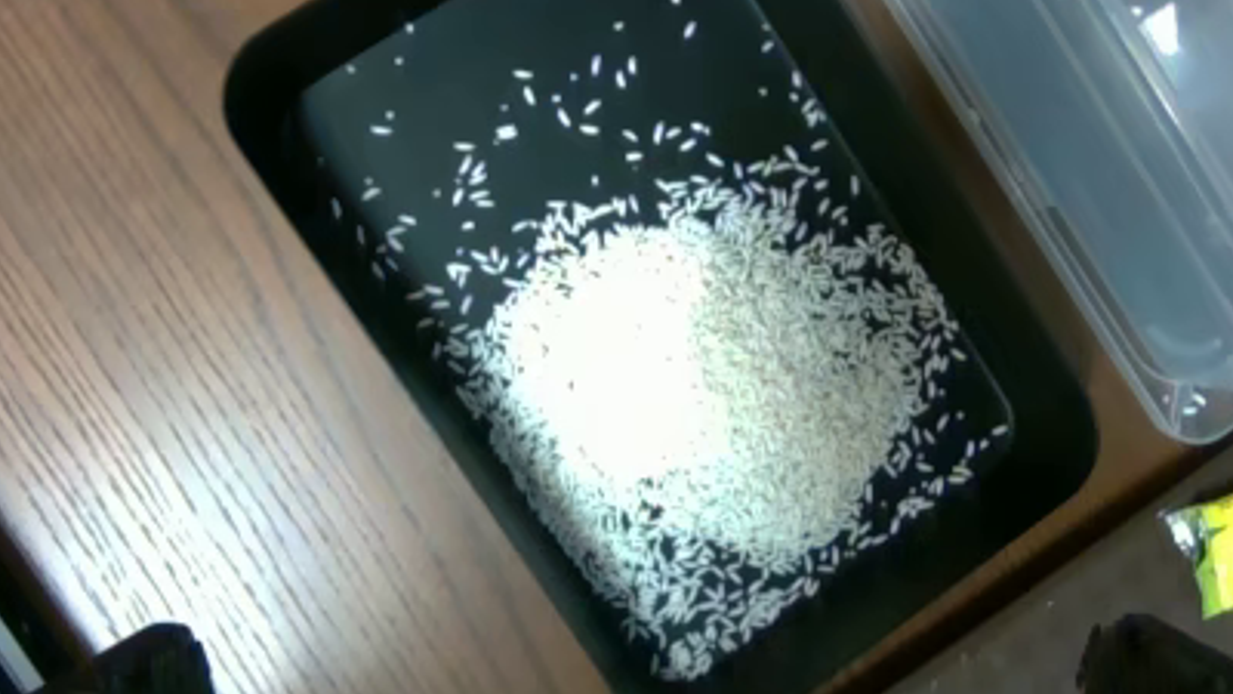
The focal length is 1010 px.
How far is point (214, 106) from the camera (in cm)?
33.3
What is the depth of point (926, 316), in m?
0.369
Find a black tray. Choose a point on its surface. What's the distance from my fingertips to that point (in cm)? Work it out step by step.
Where the fingertips would meet: at (633, 674), depth ≈ 9.5 cm
Black tray: at (312, 57), depth ≈ 33.2 cm
Ahead = object depth - fingertip depth = 33.2 - 9.5 = 23.7 cm
Right of the fingertips ≈ -10.9 cm
Down from the fingertips ≈ -12.1 cm
Straight-line distance = √(ahead² + right² + down²) = √(23.7² + (-10.9)² + (-12.1)²) = 28.8 cm
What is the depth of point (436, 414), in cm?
34.0
